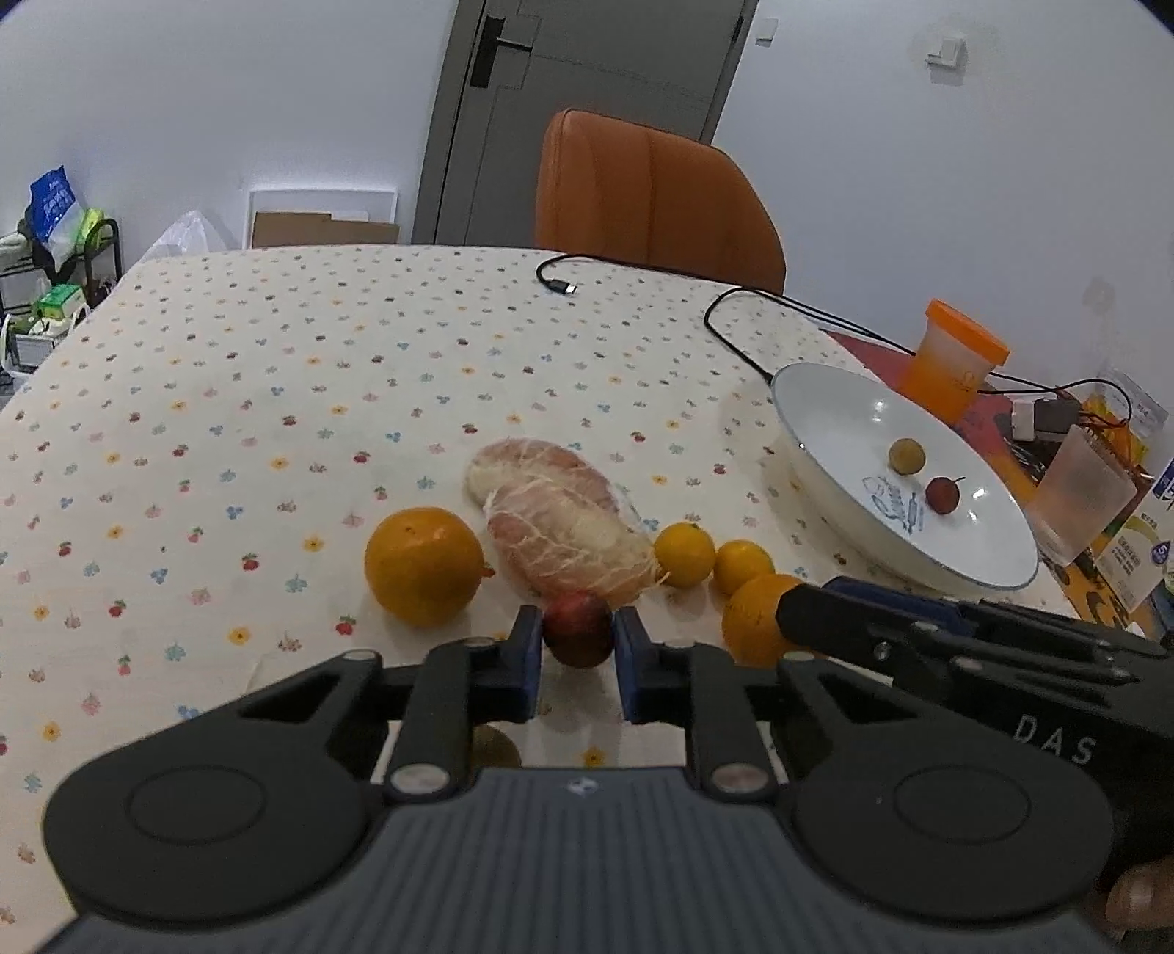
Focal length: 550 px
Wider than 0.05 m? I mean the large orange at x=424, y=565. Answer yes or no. no
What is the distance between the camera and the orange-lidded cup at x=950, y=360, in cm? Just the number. 44.2
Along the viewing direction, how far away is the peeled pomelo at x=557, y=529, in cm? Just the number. 19.3
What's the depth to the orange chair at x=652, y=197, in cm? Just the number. 67.2
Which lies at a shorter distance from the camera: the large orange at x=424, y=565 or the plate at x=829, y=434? large orange
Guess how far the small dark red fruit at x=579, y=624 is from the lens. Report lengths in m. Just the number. 0.142
